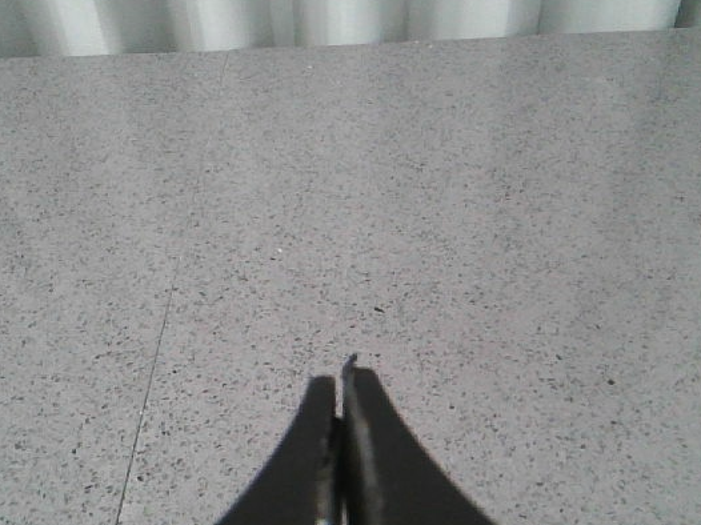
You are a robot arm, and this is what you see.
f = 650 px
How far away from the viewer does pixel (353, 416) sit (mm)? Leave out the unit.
96

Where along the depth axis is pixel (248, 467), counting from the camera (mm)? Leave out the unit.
307

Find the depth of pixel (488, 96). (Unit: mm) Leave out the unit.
559

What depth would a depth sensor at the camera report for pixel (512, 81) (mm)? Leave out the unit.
577

